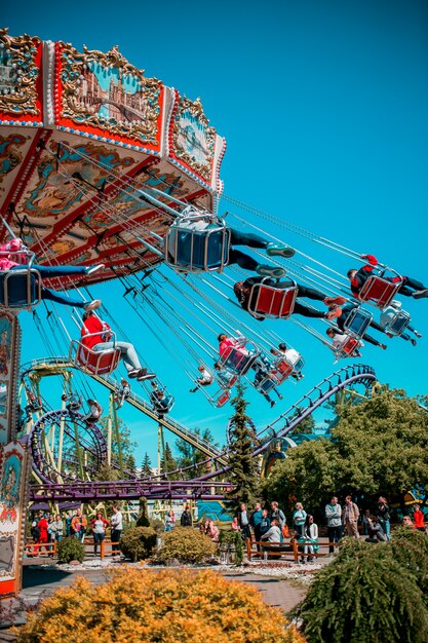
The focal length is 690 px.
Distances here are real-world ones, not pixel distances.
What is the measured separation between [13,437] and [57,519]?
14778 millimetres

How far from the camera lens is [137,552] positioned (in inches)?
631

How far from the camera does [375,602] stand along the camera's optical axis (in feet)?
16.2

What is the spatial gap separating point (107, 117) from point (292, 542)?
877 centimetres

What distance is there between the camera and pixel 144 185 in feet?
38.6

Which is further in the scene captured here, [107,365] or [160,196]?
[160,196]

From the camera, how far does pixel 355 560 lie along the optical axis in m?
5.36

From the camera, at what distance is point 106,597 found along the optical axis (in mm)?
4039

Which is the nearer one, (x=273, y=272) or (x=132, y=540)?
(x=273, y=272)

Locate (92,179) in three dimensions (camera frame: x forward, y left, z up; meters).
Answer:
(11.66, 2.03, 2.39)

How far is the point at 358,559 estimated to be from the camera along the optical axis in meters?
5.37

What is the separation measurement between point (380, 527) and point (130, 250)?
711 cm

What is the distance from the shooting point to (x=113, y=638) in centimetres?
380

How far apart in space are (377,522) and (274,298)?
5.31 meters

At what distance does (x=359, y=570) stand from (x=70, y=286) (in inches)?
467

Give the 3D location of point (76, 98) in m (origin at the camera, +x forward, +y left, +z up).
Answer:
(10.21, 2.02, 3.28)

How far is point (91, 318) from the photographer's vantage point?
10484 millimetres

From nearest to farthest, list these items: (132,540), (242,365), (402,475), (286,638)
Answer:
1. (286,638)
2. (242,365)
3. (132,540)
4. (402,475)

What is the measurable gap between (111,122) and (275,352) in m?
5.40

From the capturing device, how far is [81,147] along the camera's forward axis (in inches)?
416

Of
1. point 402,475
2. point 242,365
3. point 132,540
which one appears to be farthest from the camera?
point 402,475

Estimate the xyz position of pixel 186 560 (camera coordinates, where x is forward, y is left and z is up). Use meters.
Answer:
(14.29, 0.57, -4.91)

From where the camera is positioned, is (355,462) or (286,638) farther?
(355,462)
